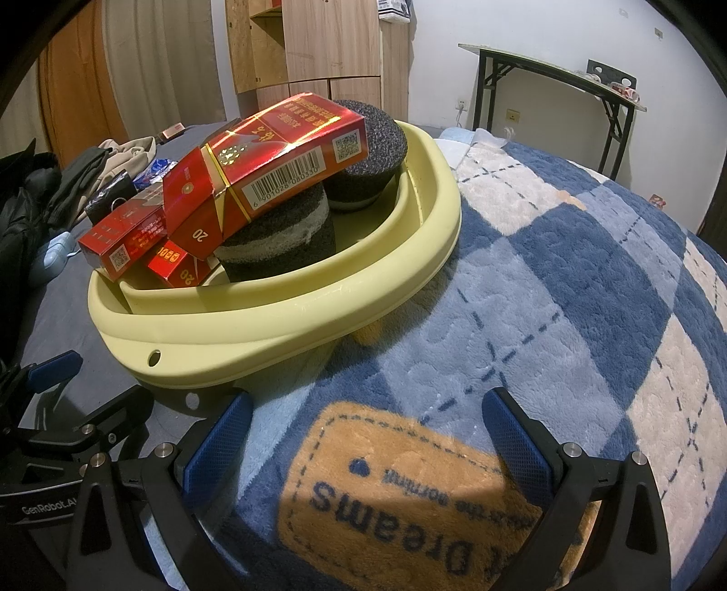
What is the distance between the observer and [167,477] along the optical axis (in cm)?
5.4

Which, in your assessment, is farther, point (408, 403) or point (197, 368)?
point (408, 403)

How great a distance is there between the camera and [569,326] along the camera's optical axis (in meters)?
0.128

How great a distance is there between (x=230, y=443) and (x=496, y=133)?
6.992 feet

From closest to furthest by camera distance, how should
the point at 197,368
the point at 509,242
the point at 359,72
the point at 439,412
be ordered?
the point at 197,368
the point at 439,412
the point at 509,242
the point at 359,72

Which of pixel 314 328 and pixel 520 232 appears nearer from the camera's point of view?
pixel 314 328

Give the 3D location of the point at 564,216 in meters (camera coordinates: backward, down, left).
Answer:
(-0.173, -0.076, -0.161)

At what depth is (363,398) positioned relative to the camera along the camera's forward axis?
120mm

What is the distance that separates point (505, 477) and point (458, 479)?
0.070ft

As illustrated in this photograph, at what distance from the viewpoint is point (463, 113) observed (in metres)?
1.509

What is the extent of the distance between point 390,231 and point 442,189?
1.56 inches

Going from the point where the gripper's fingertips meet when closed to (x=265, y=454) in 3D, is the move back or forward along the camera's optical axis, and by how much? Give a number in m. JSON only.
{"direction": "back", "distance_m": 0.025}

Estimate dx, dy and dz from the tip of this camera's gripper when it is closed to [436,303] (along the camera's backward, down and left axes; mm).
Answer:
(-16, -40, -37)

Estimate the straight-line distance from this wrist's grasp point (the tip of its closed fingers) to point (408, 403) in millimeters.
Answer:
22

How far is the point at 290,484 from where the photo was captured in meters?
0.097

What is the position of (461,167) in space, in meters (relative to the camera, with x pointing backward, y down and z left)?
(-0.220, -0.130, -0.089)

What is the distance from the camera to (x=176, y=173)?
0.101m

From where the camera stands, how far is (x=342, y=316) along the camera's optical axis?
105 mm

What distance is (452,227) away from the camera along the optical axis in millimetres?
123

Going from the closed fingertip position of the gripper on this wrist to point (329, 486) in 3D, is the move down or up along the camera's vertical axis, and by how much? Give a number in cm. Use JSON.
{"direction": "down", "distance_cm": 3.5}

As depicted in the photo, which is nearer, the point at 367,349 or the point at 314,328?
the point at 314,328

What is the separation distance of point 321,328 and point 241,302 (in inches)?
1.66

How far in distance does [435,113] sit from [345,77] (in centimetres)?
71.0

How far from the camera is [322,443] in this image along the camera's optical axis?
108 millimetres

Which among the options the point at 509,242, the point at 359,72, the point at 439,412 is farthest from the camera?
the point at 359,72

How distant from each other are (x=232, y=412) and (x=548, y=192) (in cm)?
27.7

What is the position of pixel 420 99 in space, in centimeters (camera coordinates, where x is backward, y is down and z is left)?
(-156.3, -151.9, -39.8)
